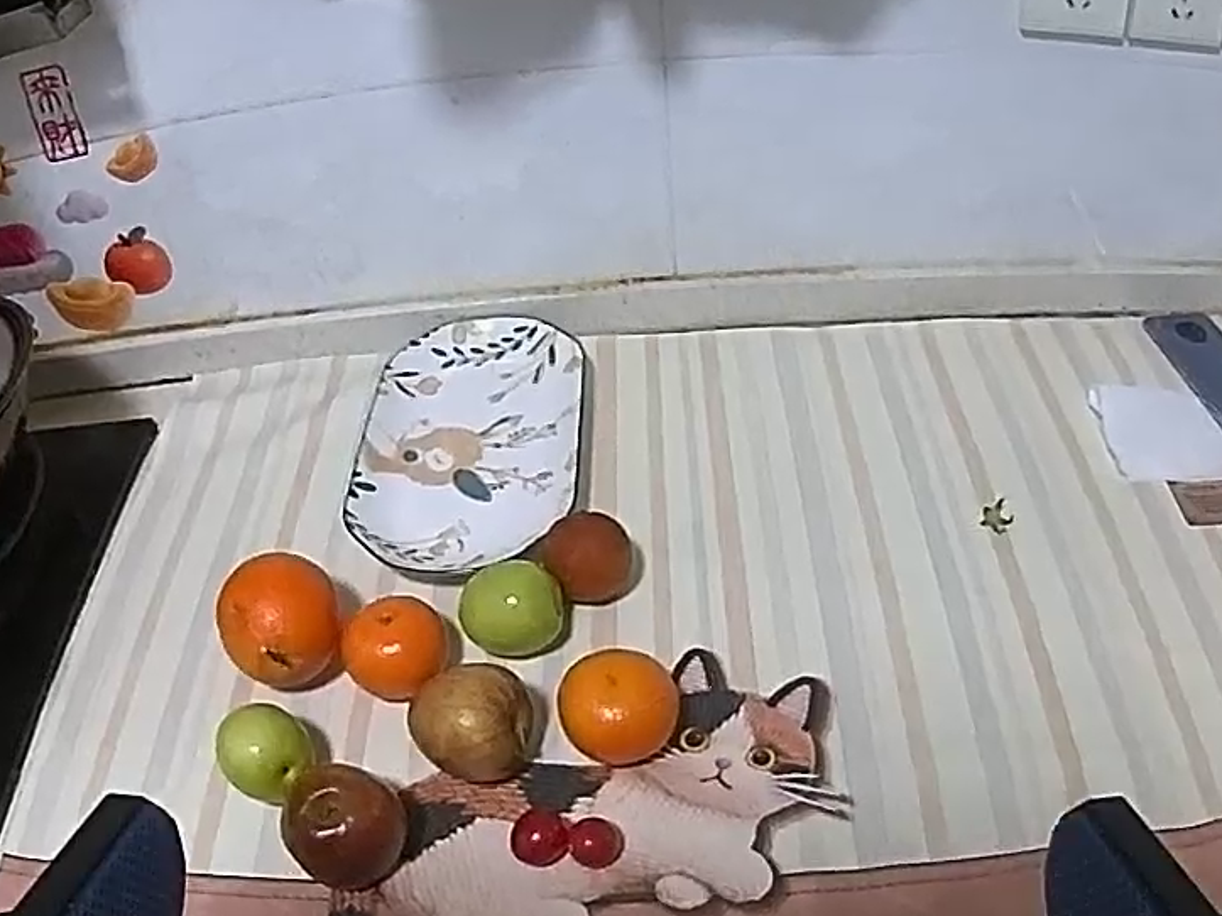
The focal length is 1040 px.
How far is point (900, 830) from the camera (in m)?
0.516
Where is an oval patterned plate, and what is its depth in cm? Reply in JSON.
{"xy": [472, 445], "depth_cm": 75.4}
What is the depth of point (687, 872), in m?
0.508
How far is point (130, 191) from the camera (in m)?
0.751
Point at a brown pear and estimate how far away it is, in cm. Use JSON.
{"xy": [472, 720], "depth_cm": 52.9}
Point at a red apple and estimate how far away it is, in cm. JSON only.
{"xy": [345, 825], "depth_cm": 48.9}
